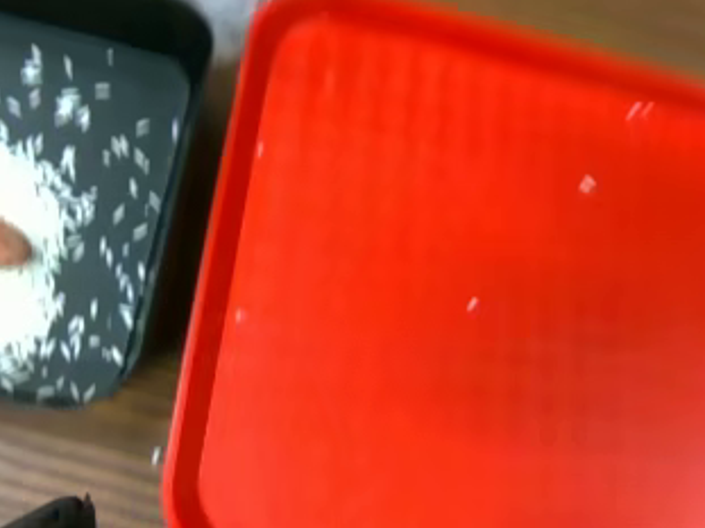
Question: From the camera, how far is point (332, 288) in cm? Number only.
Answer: 34.5

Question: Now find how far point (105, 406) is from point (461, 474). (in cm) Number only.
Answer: 15.3

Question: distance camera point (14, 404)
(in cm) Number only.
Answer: 30.8

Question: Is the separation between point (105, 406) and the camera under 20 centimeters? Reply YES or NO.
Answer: NO

